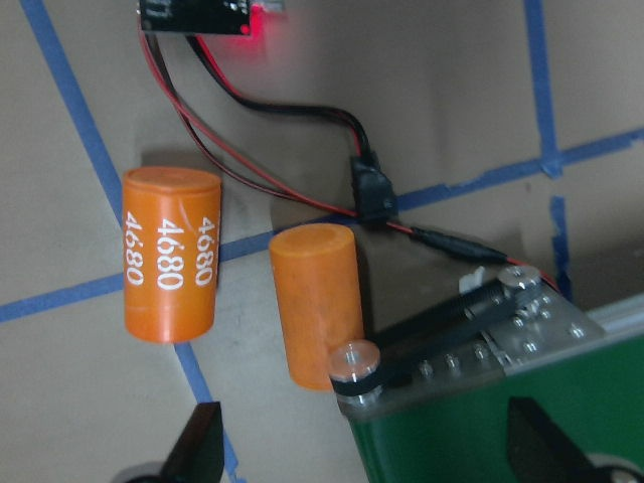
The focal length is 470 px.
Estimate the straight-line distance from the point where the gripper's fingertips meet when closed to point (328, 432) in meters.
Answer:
0.173

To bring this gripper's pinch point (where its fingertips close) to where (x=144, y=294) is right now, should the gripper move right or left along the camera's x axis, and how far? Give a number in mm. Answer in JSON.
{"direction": "left", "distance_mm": 100}

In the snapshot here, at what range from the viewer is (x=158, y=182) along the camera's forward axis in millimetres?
216

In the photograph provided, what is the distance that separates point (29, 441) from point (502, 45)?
0.369m

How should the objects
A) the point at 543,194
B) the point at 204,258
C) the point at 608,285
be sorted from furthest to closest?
1. the point at 608,285
2. the point at 543,194
3. the point at 204,258

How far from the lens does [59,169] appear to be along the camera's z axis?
0.245 m

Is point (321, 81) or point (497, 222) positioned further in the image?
point (497, 222)

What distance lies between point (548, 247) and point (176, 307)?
0.220m

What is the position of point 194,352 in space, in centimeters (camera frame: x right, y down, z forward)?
(-8.0, 6.8, 28.9)

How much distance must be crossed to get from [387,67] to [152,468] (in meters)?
0.294

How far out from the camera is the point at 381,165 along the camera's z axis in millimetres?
261

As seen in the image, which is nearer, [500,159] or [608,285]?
[500,159]

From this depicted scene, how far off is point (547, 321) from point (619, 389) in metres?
0.046

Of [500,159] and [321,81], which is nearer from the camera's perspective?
[321,81]

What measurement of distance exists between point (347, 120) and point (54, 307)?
0.198 metres

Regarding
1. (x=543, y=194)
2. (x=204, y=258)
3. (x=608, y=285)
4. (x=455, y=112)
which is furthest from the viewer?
(x=608, y=285)

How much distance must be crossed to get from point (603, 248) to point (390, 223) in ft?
0.453

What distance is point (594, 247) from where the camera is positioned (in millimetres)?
290

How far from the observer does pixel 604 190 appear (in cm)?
27.9

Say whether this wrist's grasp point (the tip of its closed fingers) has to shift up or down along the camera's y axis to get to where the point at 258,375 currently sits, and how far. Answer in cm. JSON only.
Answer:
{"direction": "down", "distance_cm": 2.7}

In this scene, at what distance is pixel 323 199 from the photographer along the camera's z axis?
0.265 metres

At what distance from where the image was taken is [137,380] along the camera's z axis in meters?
0.291

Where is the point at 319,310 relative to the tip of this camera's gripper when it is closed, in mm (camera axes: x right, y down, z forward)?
(-15, -23, 77)

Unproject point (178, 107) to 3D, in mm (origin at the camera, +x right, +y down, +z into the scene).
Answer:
(-74, -69, 238)

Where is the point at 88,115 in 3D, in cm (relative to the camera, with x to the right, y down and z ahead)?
(-12.1, -6.5, 23.8)

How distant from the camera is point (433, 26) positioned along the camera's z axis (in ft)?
0.788

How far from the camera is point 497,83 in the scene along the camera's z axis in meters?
0.252
